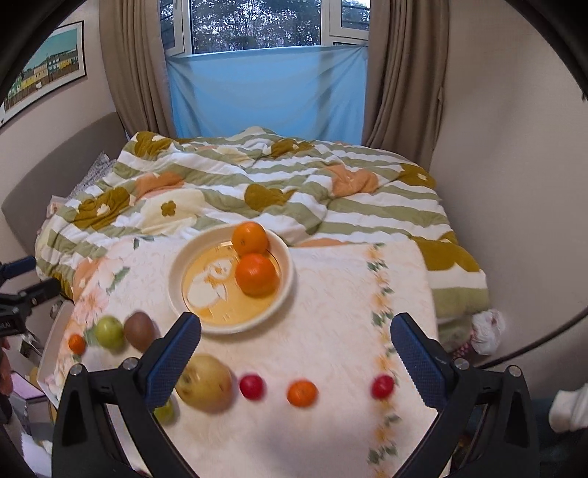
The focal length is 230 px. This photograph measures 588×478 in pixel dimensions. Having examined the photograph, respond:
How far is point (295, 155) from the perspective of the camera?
102.2 cm

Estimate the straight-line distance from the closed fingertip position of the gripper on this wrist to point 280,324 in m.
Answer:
0.187

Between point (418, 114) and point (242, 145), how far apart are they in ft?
3.396

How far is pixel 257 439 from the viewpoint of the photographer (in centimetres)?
19.6

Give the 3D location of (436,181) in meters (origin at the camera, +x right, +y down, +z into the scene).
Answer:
(0.806, -0.401, 1.059)

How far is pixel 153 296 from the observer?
326 millimetres

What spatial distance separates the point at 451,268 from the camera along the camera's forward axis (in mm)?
465

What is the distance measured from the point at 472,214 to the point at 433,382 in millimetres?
1006

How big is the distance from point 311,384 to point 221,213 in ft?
2.172

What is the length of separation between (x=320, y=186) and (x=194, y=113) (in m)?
1.216

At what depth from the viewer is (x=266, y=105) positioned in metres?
1.240

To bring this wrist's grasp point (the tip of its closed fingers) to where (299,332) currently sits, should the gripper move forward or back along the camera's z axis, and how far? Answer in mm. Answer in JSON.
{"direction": "forward", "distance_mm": 166}

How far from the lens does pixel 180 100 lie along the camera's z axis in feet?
3.892

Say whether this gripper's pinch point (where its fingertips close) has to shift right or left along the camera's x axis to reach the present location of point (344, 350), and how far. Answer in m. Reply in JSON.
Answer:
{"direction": "right", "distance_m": 0.065}

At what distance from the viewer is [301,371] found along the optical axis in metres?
0.259

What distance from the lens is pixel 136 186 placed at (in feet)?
2.662

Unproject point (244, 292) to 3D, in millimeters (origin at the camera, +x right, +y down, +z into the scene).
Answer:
(-77, 61, 332)

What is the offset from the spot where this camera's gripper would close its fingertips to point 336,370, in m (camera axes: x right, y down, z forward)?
(0.052, 0.117, 0.130)

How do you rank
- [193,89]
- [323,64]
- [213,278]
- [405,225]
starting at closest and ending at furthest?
1. [213,278]
2. [405,225]
3. [323,64]
4. [193,89]

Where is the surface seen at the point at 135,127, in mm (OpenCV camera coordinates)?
(-1135, -886, 1125)

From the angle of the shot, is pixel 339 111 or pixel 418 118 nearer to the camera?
pixel 418 118

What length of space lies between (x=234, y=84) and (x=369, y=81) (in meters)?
0.842

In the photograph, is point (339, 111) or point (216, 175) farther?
point (339, 111)

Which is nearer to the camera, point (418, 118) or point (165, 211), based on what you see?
point (165, 211)

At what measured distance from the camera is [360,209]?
2.563 ft

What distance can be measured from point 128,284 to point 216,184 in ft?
1.983

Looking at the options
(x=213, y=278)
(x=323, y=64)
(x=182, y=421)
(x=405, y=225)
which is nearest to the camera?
(x=182, y=421)
